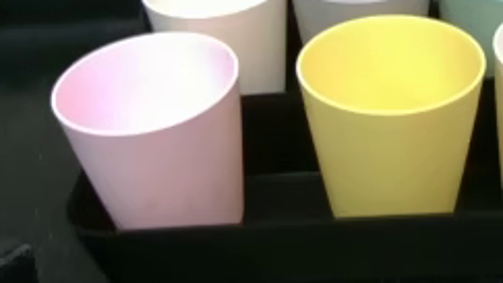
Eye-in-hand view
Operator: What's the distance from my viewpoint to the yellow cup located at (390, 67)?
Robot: About 12.6 inches.
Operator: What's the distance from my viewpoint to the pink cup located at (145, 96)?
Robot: About 12.7 inches.
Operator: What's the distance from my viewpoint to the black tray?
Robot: About 11.2 inches.
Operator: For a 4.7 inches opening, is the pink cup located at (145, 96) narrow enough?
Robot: Yes.
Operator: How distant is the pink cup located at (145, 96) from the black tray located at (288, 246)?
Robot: About 4.0 inches.
